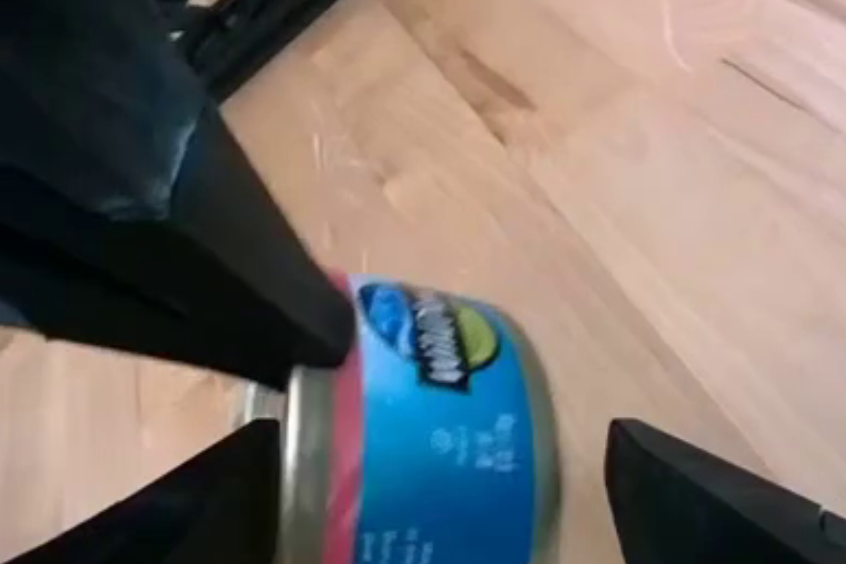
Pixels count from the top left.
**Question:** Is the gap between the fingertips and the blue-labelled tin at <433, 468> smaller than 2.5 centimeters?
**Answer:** yes

